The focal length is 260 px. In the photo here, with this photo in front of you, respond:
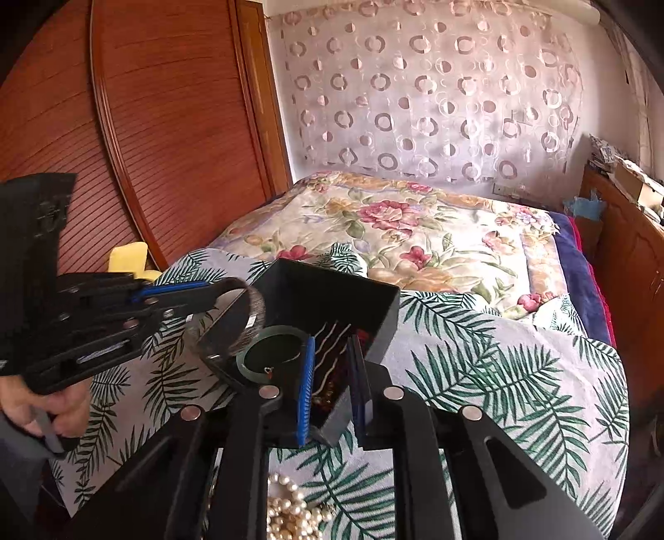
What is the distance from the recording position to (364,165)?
6.306 feet

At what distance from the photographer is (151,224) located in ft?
2.464

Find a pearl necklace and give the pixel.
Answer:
[291,511]

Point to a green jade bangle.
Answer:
[245,362]

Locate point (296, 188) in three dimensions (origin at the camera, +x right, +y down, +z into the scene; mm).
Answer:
(-176, -475, 1264)

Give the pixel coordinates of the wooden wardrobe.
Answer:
(145, 125)

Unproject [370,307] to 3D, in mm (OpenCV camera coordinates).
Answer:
(34, 23, 218)

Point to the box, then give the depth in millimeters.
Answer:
(332, 287), 234 millimeters

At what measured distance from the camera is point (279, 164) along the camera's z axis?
2.025 m

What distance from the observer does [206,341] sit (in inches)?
7.50

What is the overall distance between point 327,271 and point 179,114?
97.6cm

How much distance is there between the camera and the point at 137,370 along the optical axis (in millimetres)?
231

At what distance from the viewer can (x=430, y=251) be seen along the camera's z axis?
0.785 metres

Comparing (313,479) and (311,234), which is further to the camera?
(311,234)

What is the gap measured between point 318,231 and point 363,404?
90.5 cm

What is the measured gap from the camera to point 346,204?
3.644 ft

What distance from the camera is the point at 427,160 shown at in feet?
5.453

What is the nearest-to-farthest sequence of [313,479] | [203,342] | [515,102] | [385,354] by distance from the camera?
1. [313,479]
2. [203,342]
3. [385,354]
4. [515,102]

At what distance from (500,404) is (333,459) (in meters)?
0.141

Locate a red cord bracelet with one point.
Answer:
[365, 337]

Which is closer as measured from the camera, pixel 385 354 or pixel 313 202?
pixel 385 354

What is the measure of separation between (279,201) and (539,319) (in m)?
1.145
